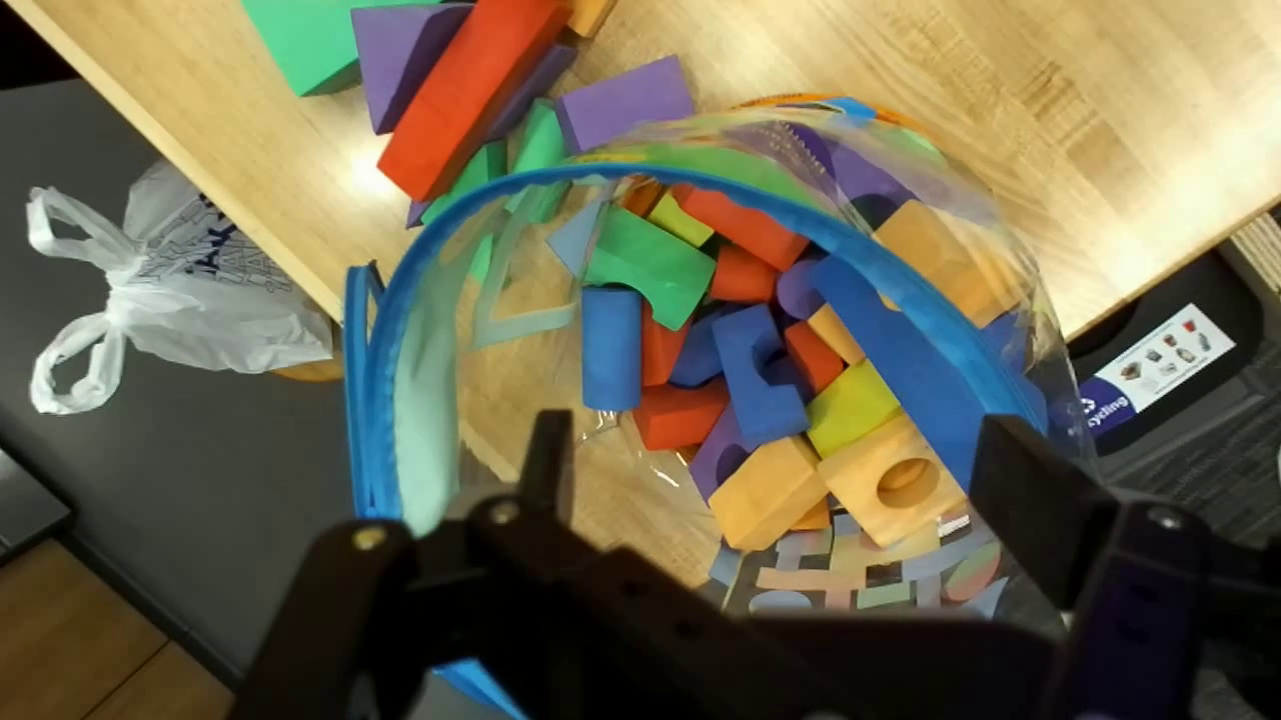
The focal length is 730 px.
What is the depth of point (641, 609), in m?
0.085
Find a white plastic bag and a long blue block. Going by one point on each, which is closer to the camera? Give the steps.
White plastic bag: at (206, 306), depth ≈ 79.6 cm
Long blue block: at (767, 403), depth ≈ 42.8 cm
Depths: 42.8 < 79.6
Answer: long blue block
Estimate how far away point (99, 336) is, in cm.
75.0
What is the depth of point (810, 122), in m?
0.328
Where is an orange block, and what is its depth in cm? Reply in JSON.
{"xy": [504, 38], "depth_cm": 41.5}
